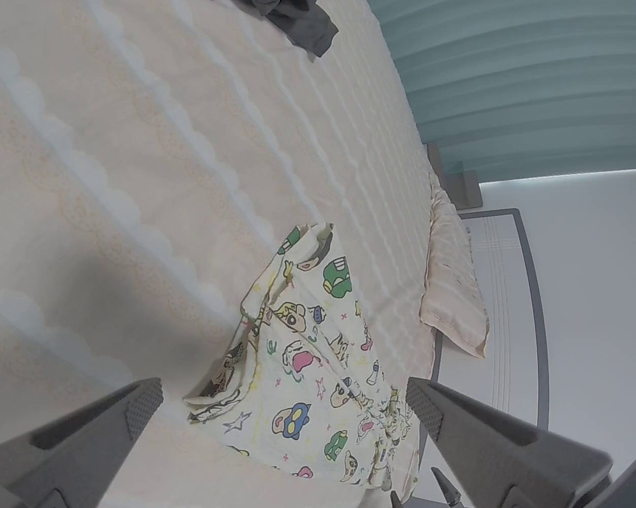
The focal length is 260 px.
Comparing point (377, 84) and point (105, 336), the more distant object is point (377, 84).
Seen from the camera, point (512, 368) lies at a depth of 84.7 centimeters.
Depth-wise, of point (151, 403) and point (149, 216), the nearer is point (151, 403).
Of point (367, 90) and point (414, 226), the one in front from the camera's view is point (367, 90).
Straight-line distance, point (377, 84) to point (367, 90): 13.8 centimeters.
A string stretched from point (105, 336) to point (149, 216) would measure 7.4 centimeters.
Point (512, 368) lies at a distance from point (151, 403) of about 118.5 centimeters.
